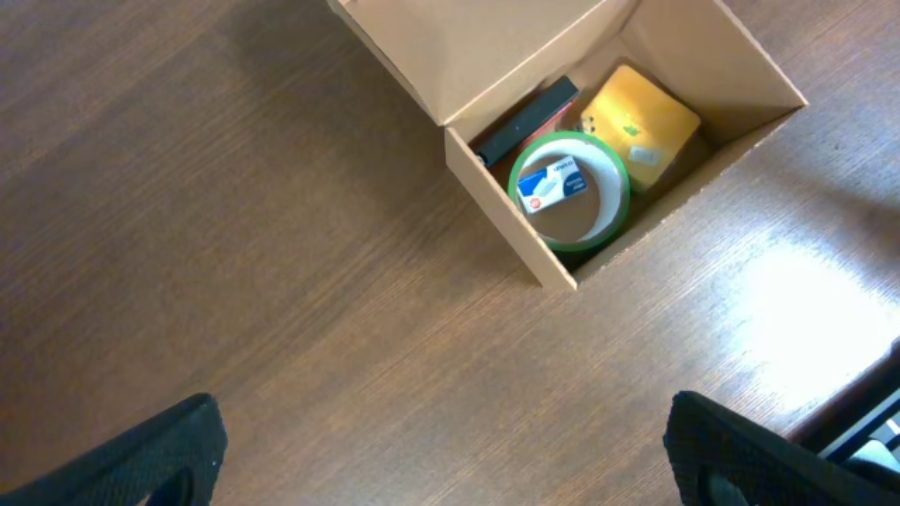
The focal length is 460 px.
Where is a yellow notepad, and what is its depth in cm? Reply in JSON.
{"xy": [636, 118], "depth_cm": 36.8}
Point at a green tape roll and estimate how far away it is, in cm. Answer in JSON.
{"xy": [598, 160], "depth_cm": 34.9}
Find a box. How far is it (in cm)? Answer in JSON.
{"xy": [470, 51], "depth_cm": 29.7}
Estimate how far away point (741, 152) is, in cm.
30.9
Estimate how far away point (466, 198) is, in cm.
38.9
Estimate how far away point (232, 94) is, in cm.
39.6
